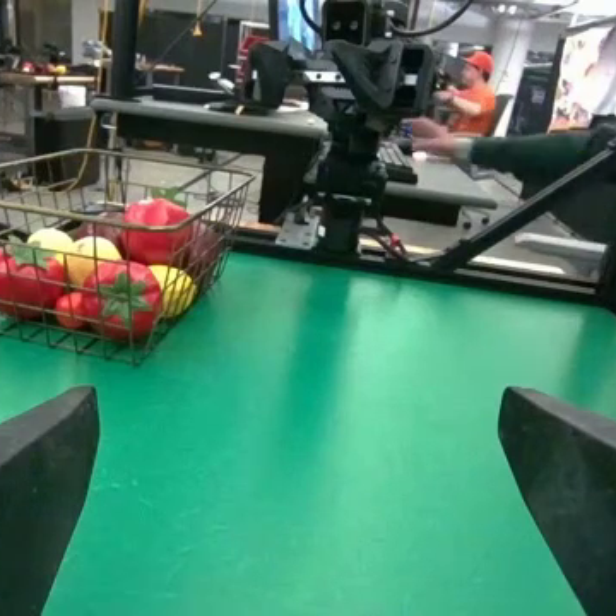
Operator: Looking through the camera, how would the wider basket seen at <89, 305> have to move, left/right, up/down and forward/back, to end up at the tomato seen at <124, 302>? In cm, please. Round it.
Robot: Right: 3 cm, up: 0 cm and back: 1 cm.
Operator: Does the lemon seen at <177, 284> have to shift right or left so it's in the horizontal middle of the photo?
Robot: Right.
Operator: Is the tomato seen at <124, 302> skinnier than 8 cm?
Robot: Yep.
